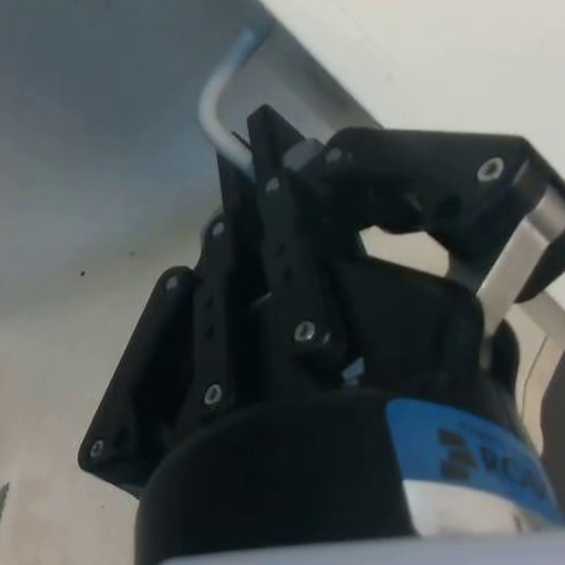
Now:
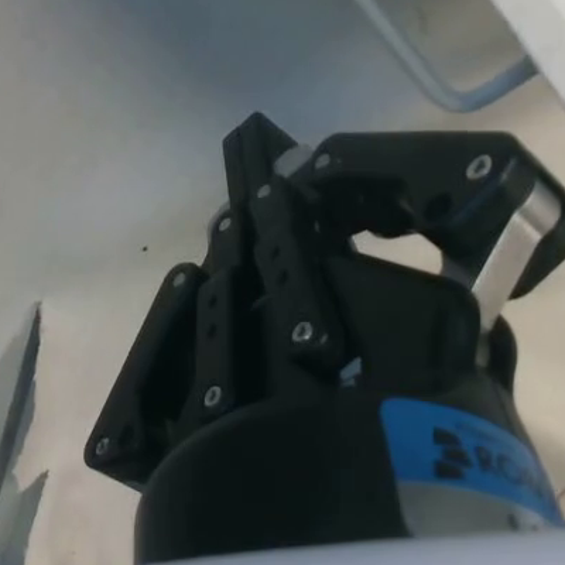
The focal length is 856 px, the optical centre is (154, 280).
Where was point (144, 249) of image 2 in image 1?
[82, 274]
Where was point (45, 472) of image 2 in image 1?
[6, 485]
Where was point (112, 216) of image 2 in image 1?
[51, 246]
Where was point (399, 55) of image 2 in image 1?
[297, 88]
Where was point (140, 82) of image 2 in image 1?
[66, 125]
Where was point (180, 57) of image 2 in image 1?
[100, 100]
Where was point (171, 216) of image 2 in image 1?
[105, 243]
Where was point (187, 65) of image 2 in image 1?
[107, 107]
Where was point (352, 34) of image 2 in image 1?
[253, 72]
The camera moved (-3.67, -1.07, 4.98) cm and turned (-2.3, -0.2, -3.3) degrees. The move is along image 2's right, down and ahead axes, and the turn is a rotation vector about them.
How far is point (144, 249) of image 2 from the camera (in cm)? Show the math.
Match in image 1: (82, 274)
Lens distortion: small
With the camera's turn undone = (82, 274) rotated by (2.3, 0.2, 3.3) degrees = (86, 236)
Parallax in x = 86 - 144 = -58 px
Pixels from centre = 86 - 154 = -68 px
Depth = (focal length × move right - pixels from centre × move ahead) / parallax = (856 × (-3.67) - (-68) × 4.98) / (-58) = (-3141.52 - (-338.64)) / (-58) = -2802.88 / (-58) = 48.3 cm
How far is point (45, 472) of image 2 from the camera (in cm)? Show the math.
Match in image 1: (6, 485)
Lens distortion: small
With the camera's turn undone = (6, 485) rotated by (2.3, 0.2, 3.3) degrees = (0, 440)
Parallax in x = 0 - 45 = -45 px
Pixels from centre = 0 - 154 = -154 px
Depth = (focal length × move right - pixels from centre × move ahead) / parallax = (856 × (-3.67) - (-154) × 4.98) / (-45) = (-3141.52 - (-766.92)) / (-45) = -2374.6 / (-45) = 52.8 cm
